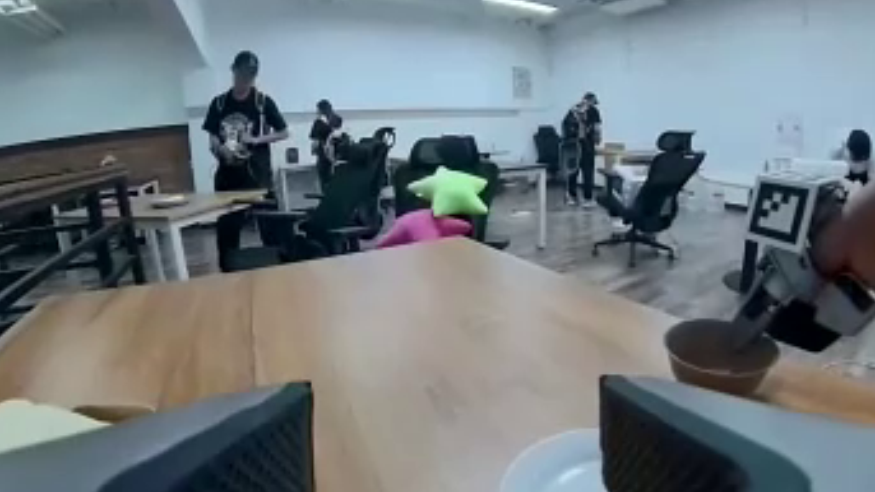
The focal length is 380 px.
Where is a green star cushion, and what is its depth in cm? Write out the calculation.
Location: (455, 192)
Edge pixels: (411, 192), (478, 192)
Size in pixels = 478 - 411 = 67 px
Real size ~ 30.6 cm
Depth = focal length * real size / size in pixels = 380 * 30.6 / 67 = 173.6 cm
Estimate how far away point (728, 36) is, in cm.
430.2
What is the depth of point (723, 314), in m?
2.027
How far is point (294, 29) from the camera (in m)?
5.124
